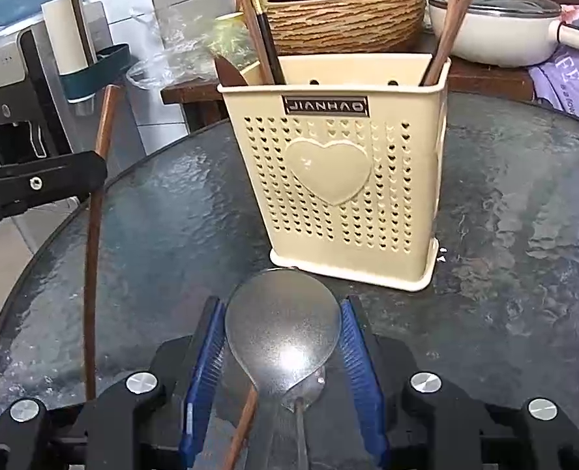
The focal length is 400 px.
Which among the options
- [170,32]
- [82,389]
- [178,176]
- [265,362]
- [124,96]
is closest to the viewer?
[265,362]

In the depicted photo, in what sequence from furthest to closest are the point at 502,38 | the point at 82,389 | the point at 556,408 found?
the point at 502,38
the point at 82,389
the point at 556,408

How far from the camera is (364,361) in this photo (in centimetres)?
9.7

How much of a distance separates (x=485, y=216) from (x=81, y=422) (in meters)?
0.357

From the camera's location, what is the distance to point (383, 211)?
261mm

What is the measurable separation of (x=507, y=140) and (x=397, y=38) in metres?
0.405

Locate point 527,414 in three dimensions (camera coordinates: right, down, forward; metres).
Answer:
(0.051, 0.039, 0.068)

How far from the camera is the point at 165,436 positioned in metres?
0.070

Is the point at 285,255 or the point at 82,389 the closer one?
the point at 82,389

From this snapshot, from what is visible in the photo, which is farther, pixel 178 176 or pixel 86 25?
pixel 86 25

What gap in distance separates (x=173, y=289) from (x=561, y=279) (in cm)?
32.5

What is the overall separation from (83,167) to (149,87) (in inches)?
31.63

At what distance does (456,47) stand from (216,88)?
51.0cm

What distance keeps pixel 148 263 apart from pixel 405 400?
334 mm

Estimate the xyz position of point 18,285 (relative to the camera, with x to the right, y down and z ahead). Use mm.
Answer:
(-300, 62, 372)

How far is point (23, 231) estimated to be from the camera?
1.037 m

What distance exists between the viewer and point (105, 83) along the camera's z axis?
0.777m

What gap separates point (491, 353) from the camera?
23.5 centimetres

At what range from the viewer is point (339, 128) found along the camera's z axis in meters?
0.229

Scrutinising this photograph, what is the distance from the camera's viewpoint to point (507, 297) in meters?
0.267

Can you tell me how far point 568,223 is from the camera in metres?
0.309

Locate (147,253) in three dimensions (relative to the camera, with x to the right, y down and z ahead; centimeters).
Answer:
(-14.2, 2.0, 38.6)

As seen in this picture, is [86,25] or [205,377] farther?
[86,25]
